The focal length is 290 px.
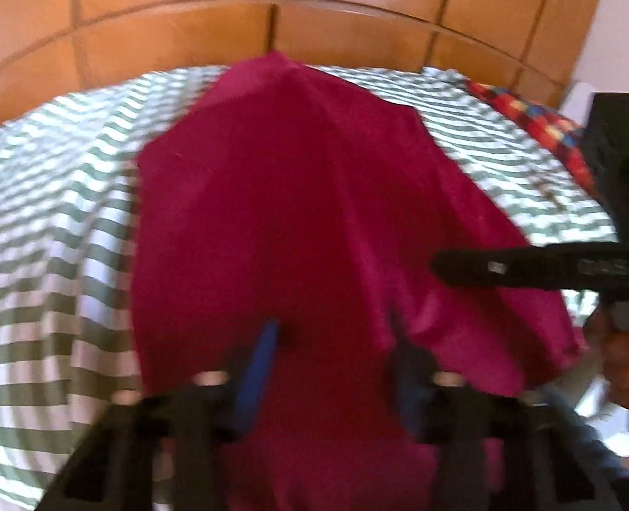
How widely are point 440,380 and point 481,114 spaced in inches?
22.68

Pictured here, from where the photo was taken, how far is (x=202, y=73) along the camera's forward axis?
381 millimetres

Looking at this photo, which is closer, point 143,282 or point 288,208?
point 143,282

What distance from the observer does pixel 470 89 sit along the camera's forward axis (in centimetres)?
52.4

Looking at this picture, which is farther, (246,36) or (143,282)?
(246,36)

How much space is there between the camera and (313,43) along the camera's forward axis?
48.4cm

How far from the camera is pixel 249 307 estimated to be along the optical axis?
13.5 cm

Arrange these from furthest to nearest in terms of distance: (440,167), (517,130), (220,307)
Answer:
(517,130), (440,167), (220,307)

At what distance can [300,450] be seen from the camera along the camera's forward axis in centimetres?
9.8

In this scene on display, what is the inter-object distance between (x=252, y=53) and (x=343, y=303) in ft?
1.81

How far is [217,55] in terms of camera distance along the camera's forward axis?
17.69 inches

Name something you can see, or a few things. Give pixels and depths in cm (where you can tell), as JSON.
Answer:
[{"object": "green-checked bedspread", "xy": [32, 275]}, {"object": "crimson garment", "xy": [288, 200], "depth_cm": 17.1}]

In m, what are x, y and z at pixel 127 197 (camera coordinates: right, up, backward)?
(-0.146, 0.044, -0.193)

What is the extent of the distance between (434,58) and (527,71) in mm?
416

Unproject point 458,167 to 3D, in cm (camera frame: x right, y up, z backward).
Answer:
(15.3, 9.4, -27.7)

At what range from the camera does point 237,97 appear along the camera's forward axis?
239 mm

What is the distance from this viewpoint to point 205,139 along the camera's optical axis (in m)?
0.20

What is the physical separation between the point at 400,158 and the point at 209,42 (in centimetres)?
45.8
